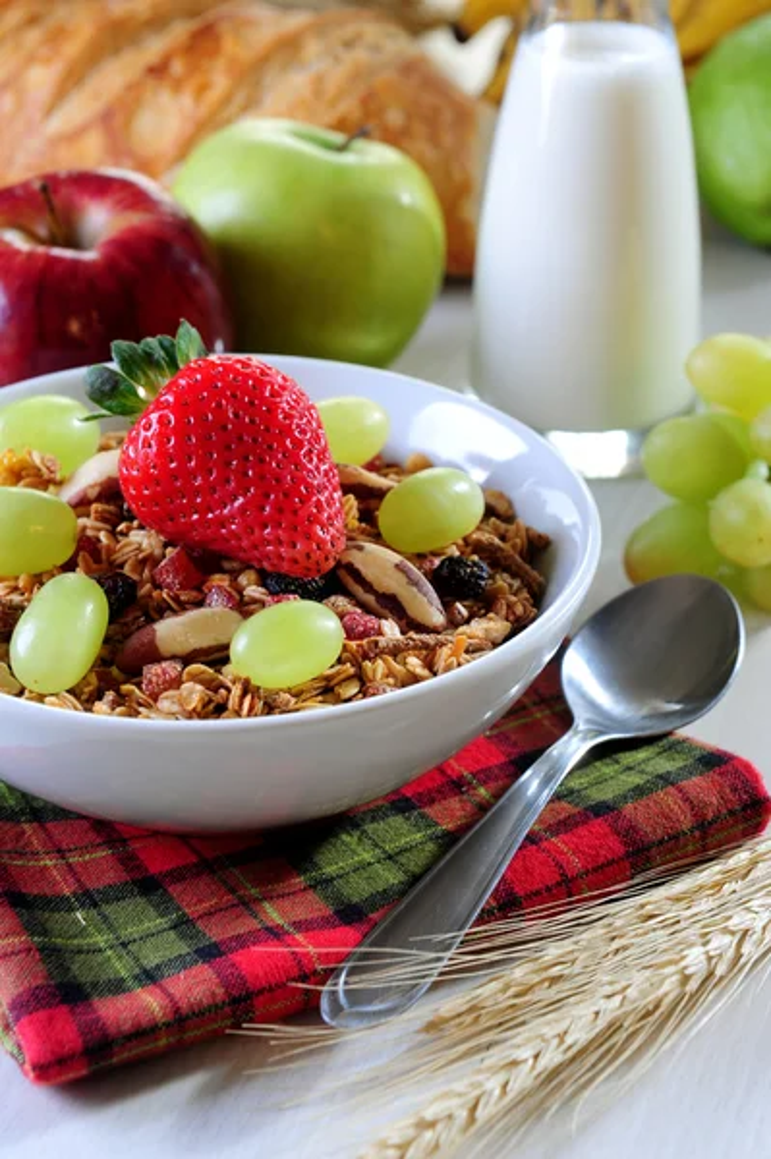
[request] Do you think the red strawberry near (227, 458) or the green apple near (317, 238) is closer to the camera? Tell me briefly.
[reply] That's the red strawberry.
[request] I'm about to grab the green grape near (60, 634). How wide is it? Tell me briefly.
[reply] About 0.6 inches across.
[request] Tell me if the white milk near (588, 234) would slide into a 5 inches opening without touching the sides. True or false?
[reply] True.
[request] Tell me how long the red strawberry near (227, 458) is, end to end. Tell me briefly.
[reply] Somewhere around 2.4 inches.
